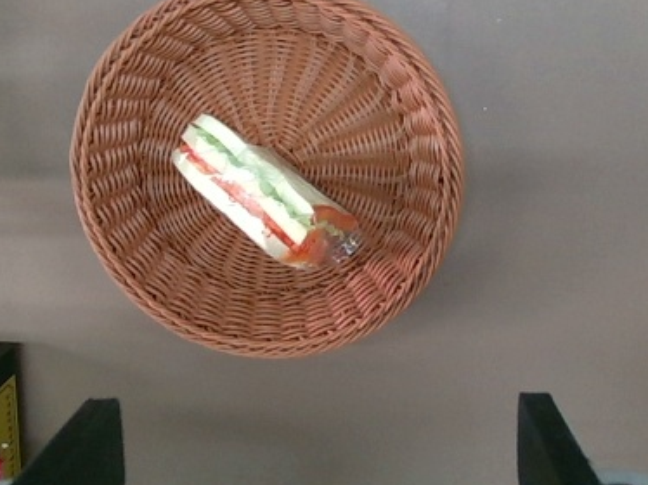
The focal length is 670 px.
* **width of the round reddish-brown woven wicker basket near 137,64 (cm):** 29.3
